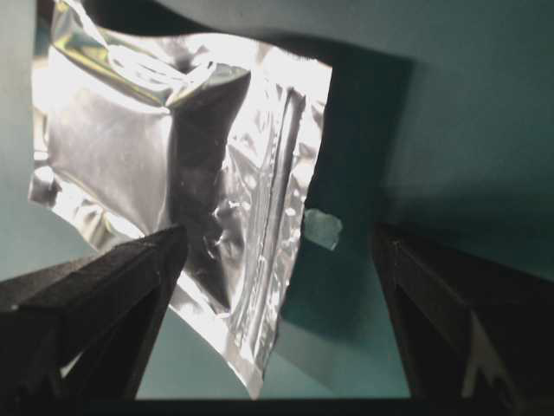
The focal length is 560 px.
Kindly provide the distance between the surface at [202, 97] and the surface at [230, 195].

approximately 3.6 cm

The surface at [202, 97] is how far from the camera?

approximately 20.1 cm

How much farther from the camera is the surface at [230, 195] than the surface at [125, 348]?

approximately 7.6 cm

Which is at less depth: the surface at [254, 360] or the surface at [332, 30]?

the surface at [332, 30]

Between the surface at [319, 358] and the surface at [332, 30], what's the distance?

approximately 10.9 cm

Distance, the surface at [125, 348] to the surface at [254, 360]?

approximately 9.2 cm

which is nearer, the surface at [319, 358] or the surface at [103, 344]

the surface at [103, 344]

